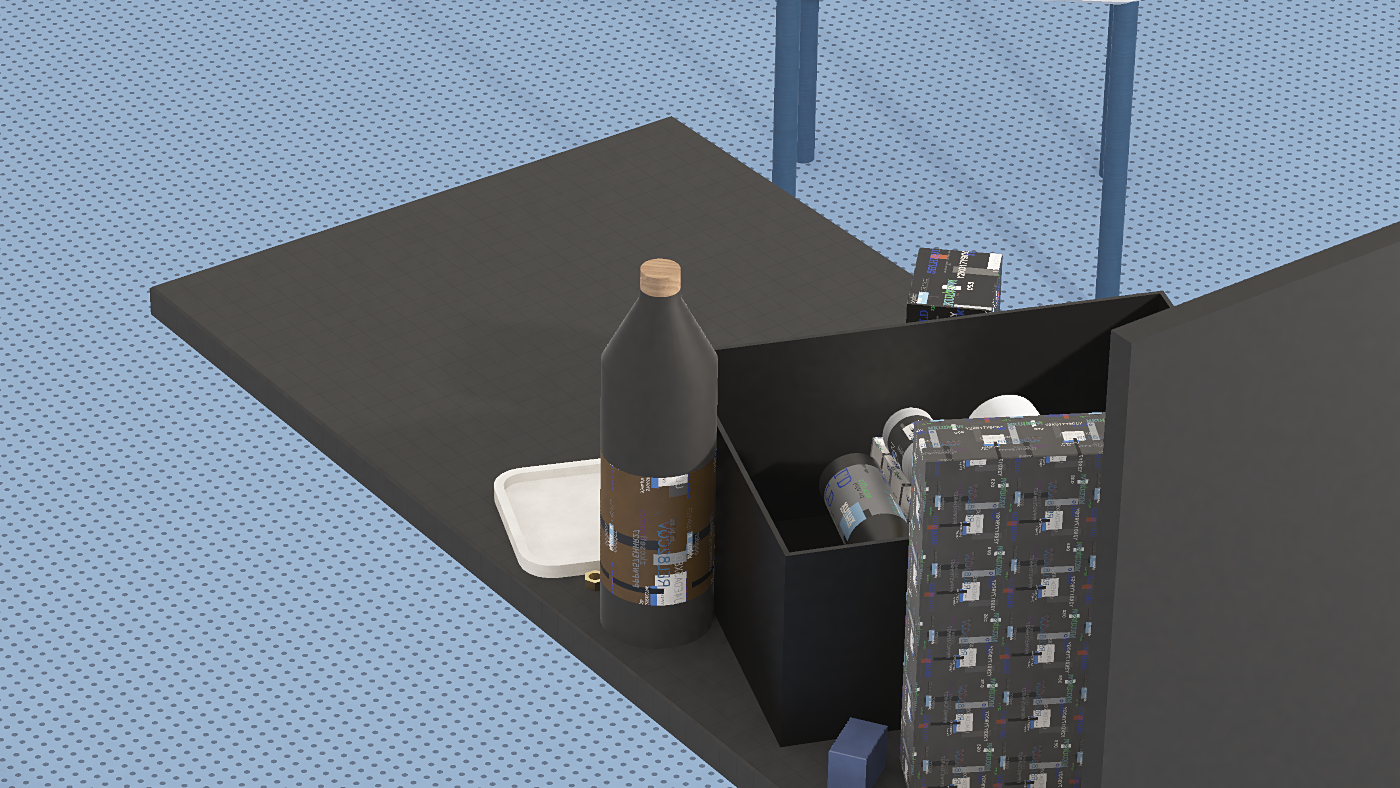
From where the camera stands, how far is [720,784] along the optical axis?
195.19 inches

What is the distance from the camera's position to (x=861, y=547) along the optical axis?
3593mm

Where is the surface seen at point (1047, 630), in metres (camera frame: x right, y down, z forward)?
(0.250, 0.170, 3.541)

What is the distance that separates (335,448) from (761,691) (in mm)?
519

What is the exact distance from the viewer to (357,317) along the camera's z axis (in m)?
4.201

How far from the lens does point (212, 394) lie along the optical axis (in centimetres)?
559.3

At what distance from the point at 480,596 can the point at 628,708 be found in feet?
0.856

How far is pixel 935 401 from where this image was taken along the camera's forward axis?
390.9 cm

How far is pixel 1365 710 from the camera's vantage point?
3394mm

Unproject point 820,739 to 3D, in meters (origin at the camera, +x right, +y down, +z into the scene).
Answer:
(0.090, 0.258, 3.673)

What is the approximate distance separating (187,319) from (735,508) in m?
0.692

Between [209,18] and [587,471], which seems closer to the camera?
[587,471]

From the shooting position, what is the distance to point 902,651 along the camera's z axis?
3.651m

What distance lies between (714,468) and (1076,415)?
34.1 cm

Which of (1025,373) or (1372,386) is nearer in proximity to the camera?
(1372,386)

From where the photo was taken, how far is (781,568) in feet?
11.793

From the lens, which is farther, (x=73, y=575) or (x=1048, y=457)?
(x=73, y=575)
